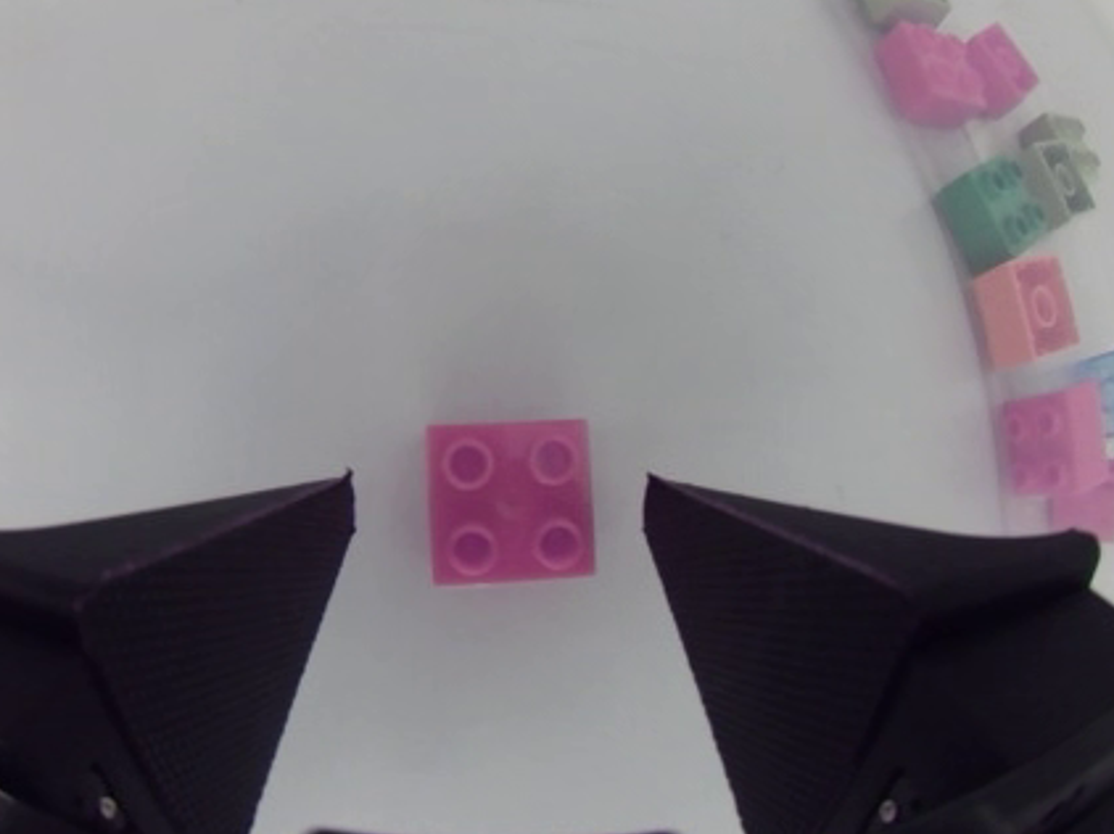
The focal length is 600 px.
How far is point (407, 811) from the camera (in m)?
0.109
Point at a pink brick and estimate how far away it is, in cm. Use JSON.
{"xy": [510, 500], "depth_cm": 11.0}
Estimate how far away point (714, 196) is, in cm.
15.2
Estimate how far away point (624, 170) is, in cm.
15.1
